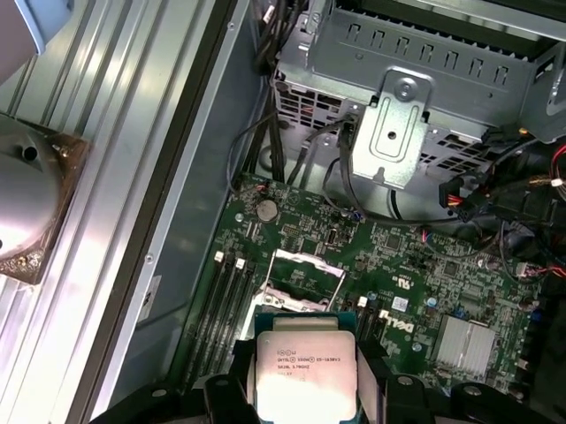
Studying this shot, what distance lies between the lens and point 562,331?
0.973 feet

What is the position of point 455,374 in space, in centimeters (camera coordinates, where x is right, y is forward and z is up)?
(15.7, 31.6, -14.5)

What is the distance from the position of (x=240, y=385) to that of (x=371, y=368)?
1.88 inches

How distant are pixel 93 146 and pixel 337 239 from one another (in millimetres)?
273

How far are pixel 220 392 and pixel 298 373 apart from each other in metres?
0.053

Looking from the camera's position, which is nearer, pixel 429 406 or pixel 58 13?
pixel 429 406

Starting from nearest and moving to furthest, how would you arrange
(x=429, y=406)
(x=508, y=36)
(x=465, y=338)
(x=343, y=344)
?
(x=429, y=406) → (x=343, y=344) → (x=508, y=36) → (x=465, y=338)

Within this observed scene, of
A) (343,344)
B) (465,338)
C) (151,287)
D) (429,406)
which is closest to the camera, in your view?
(429,406)

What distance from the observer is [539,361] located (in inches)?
12.11

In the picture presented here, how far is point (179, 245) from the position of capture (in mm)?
248

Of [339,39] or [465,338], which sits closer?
[339,39]

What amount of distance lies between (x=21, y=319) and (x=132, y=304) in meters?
0.264

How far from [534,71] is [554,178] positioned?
3.32 inches

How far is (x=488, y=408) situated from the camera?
3.69 inches

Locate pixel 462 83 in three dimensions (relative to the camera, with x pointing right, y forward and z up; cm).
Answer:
(13.3, 25.7, 9.9)

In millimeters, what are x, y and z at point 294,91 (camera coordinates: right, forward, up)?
(10, 279, 100)

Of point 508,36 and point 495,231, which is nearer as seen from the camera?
point 508,36

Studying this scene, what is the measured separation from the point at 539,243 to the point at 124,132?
397mm

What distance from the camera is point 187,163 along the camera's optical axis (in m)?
0.190

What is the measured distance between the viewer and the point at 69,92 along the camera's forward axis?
376 mm

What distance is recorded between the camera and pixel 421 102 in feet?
0.843

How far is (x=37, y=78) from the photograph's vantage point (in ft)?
1.241

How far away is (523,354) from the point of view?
317mm
